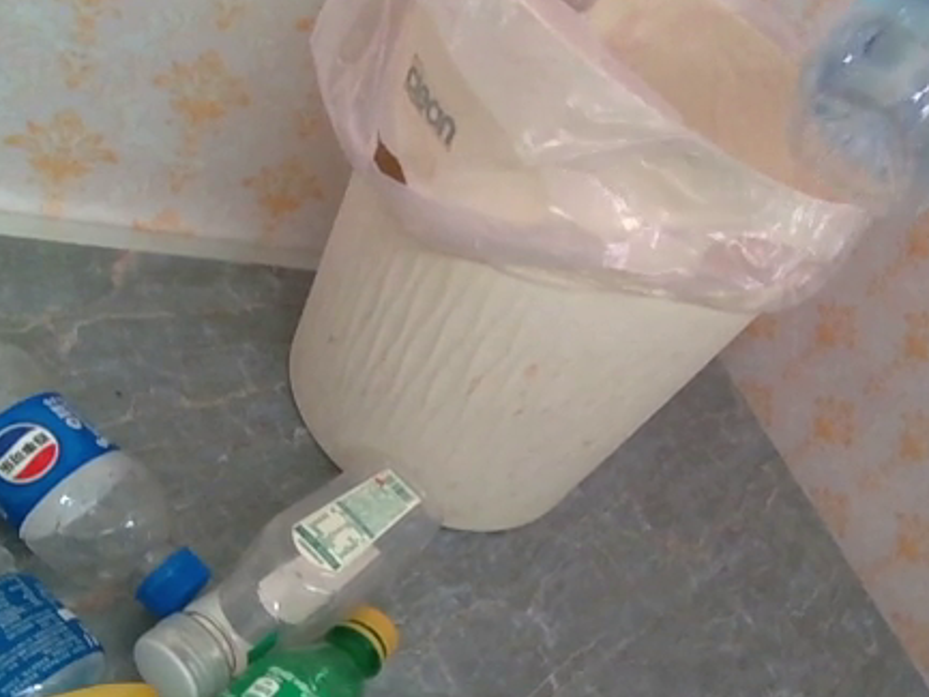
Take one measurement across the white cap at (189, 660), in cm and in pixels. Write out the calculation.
Actual span ≈ 3.9 cm
Endpoints: (159, 624), (217, 693)
Span in the image = √((217 - 159)² + (693 - 624)²) = 90 px
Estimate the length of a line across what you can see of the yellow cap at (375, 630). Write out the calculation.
Actual span ≈ 2.8 cm
Endpoints: (354, 610), (395, 648)
Span in the image = √((395 - 354)² + (648 - 610)²) = 56 px
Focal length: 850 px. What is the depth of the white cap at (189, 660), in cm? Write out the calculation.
Depth = focal length · actual span / span in the image = 850 · 3.9 / 90 = 36.8 cm
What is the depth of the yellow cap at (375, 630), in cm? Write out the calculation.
Depth = focal length · actual span / span in the image = 850 · 2.8 / 56 = 42.5 cm
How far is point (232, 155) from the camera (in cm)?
57.6
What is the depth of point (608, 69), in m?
0.33
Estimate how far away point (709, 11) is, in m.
0.54
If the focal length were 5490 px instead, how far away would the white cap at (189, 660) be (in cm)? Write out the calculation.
Depth = focal length · actual span / span in the image = 5490 · 3.9 / 90 = 237.9 cm
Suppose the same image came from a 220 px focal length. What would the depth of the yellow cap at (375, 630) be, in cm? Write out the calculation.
Depth = focal length · actual span / span in the image = 220 · 2.8 / 56 = 11.0 cm
